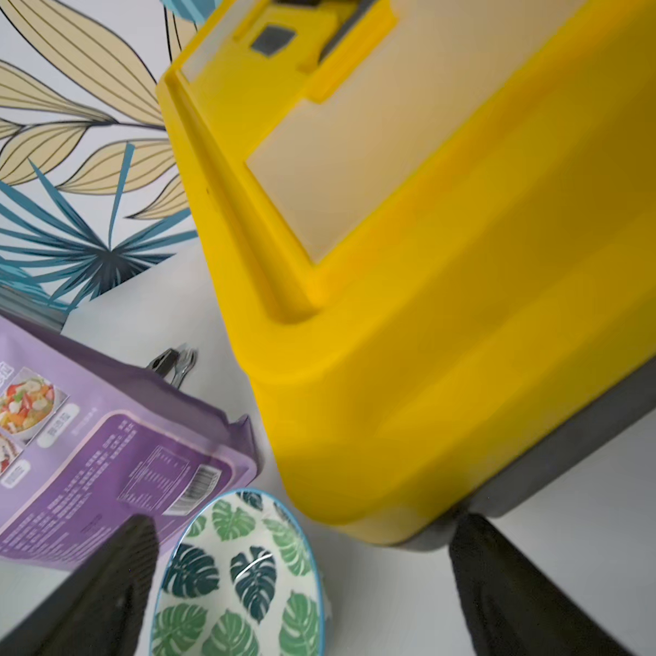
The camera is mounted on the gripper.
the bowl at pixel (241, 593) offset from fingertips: 4.1 cm to the left, then 16.3 cm down, then 7.7 cm forward
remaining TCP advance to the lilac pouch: 10.9 cm
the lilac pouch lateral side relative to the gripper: left
